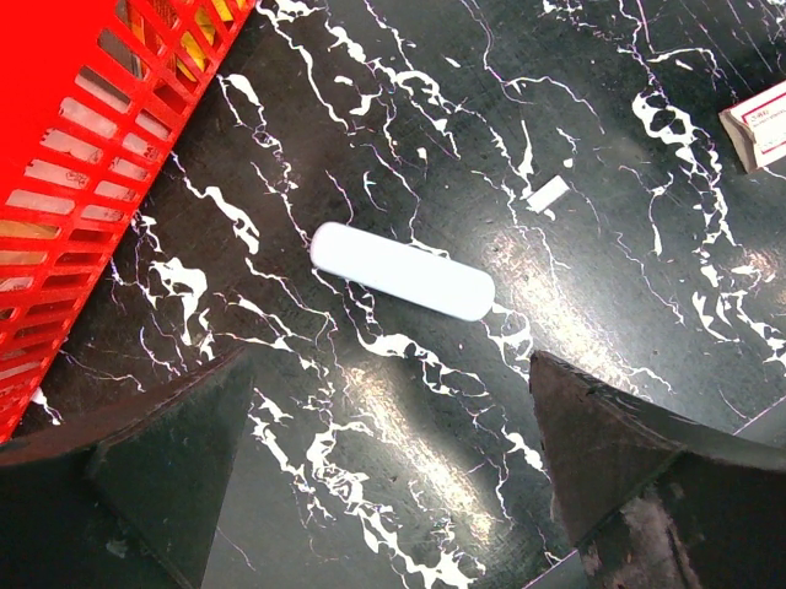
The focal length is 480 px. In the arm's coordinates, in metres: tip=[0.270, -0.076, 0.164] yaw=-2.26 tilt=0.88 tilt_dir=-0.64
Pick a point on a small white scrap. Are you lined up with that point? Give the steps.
Small white scrap: pixel (555, 187)
Where the gripper would land, going straight down: (405, 332)
Gap right in the picture ≈ 0.093 m
Gap up in the picture ≈ 0.092 m
Picture right, in the arm's axes = (cos(yaw), sin(yaw)) = (cos(-2.26), sin(-2.26)) = (-0.636, -0.772)
Picture up, in the arm's axes = (-sin(yaw), cos(yaw)) = (0.772, -0.636)
Move = gap right × picture right + gap up × picture up = 0.093 × (-0.636, -0.772) + 0.092 × (0.772, -0.636) = (0.012, -0.130) m
Target = tip + move = (0.270, -0.076) + (0.012, -0.130) = (0.282, -0.206) m
Length of the move = √(0.012² + (-0.130)²) = 0.131 m
Lined up (within 0.02 m)? 0.131 ≥ 0.02, so no
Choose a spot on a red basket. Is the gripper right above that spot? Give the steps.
Red basket: pixel (107, 76)
Where the gripper would land, going straight down: (405, 332)
Gap right in the picture ≈ -0.130 m
Gap up in the picture ≈ 0.117 m
Picture right, in the arm's axes = (cos(yaw), sin(yaw)) = (cos(-2.26), sin(-2.26)) = (-0.636, -0.772)
Picture up, in the arm's axes = (-sin(yaw), cos(yaw)) = (0.772, -0.636)
Move = gap right × picture right + gap up × picture up = -0.130 × (-0.636, -0.772) + 0.117 × (0.772, -0.636) = (0.173, 0.026) m
Target = tip + move = (0.270, -0.076) + (0.173, 0.026) = (0.443, -0.050) m
Length of the move = √(0.173² + 0.026²) = 0.175 m
Lined up (within 0.02 m)? 0.175 ≥ 0.02, so no
